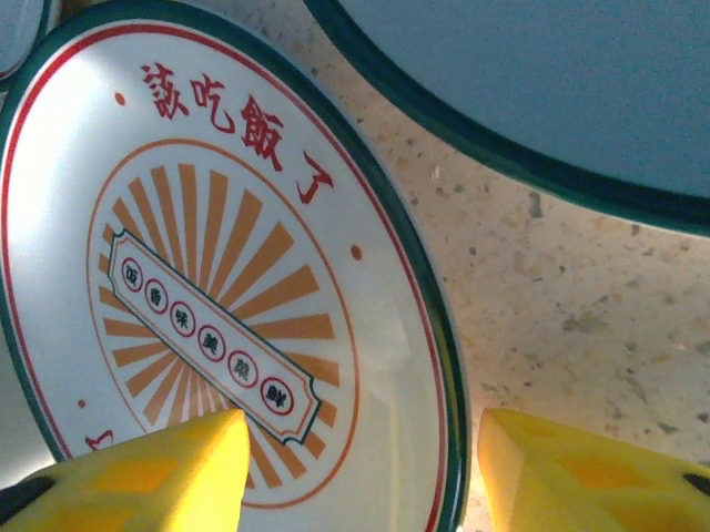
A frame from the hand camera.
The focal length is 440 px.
I need to know which of point (565,173) and point (290,378) is farther from the camera. Answer: point (290,378)
Now determine: point (282,269) or point (556,175), which is farther from the camera? Answer: point (282,269)
Depth estimate for point (508,400), please. Roughly is fine. Answer: 91 mm
From the camera, how far is point (200,187)? Roughly is fine. Answer: 114 mm
From the camera, how far is point (615,228)? Roughly is fine. Answer: 75 mm
Determine the distance from point (565,173) to point (508,400). Roughly is fine. Answer: 51 mm
